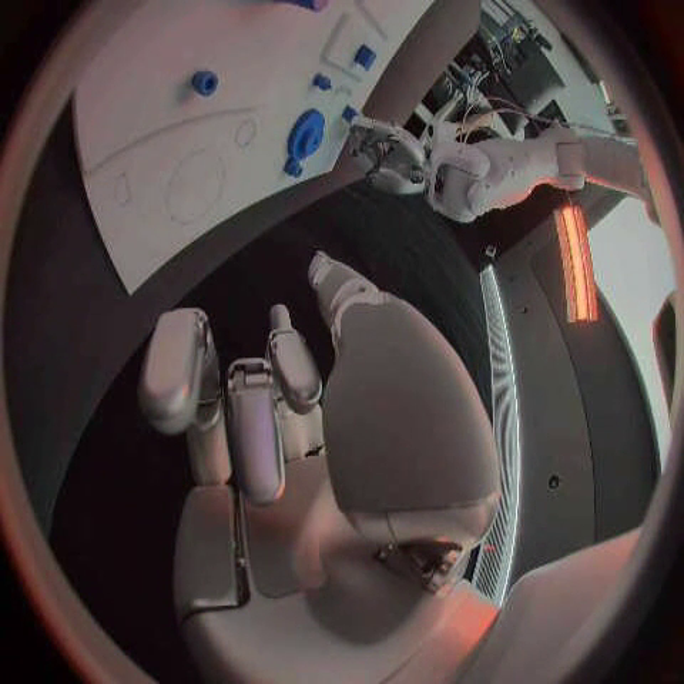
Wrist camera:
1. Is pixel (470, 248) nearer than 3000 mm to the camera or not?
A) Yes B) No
A) Yes
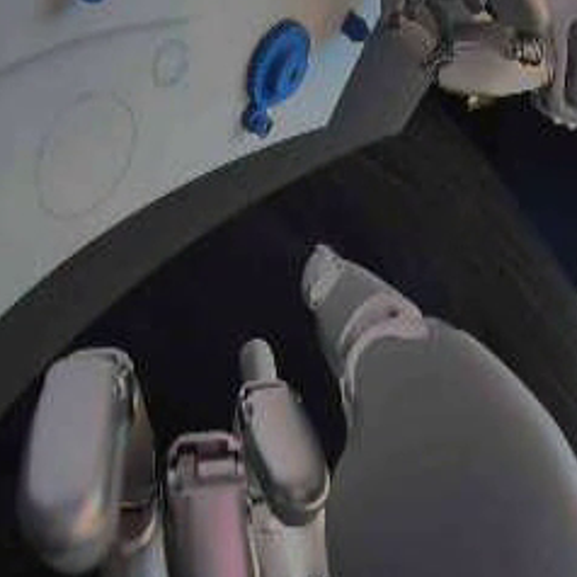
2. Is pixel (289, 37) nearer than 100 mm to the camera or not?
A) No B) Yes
A) No
